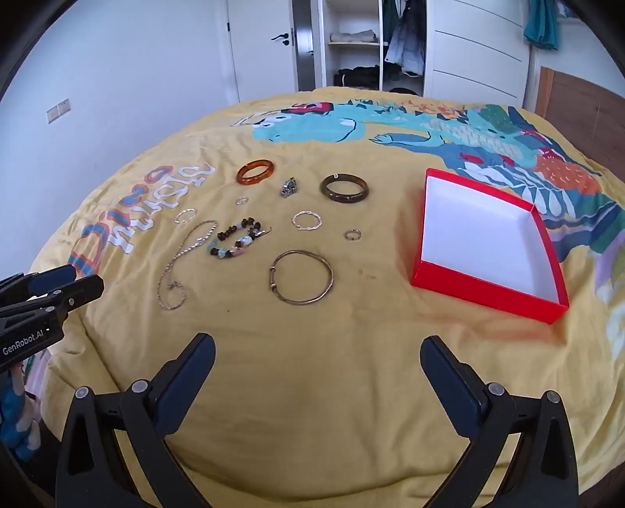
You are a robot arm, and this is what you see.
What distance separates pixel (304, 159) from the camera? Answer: The camera is 0.414 m from pixel (304, 159).
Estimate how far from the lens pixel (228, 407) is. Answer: 0.153 m from the camera.
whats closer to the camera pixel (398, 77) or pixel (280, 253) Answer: Pixel (280, 253), by the look of it.
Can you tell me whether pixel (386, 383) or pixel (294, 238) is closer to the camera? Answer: Should be pixel (386, 383).
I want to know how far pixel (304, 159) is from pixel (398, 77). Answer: roughly 1.455 m
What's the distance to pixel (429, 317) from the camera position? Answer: Looks like 0.198 m.
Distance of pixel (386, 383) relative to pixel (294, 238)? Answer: Somewhere around 0.187 m.
